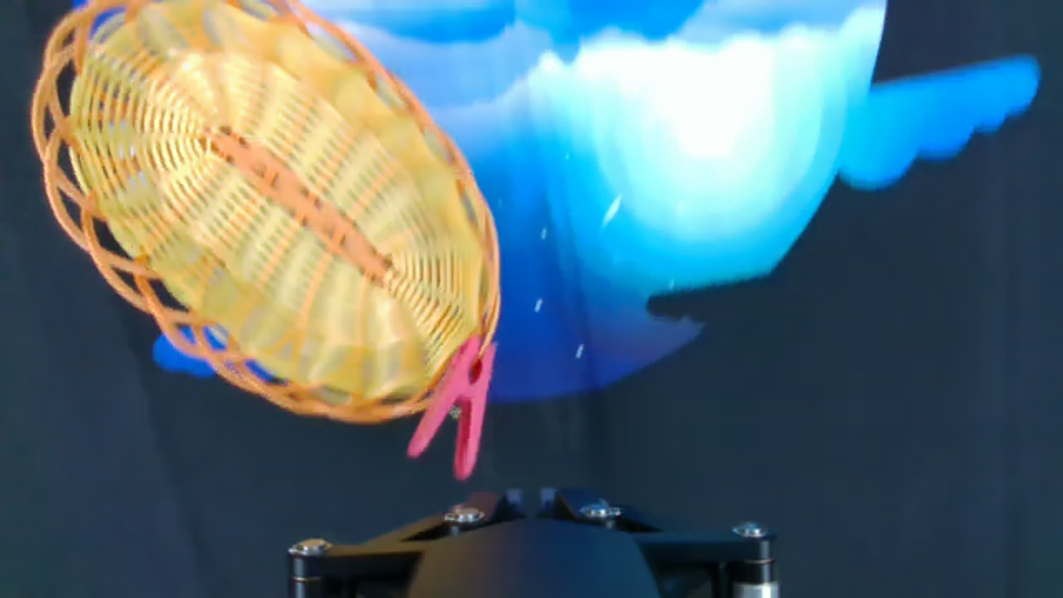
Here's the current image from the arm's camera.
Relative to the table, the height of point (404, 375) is 20 millimeters.
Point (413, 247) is 16 millimeters above the table.
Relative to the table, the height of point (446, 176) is 28 millimeters.
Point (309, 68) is 28 millimeters above the table.
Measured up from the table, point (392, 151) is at 20 millimeters.
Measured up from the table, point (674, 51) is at 0 millimeters.
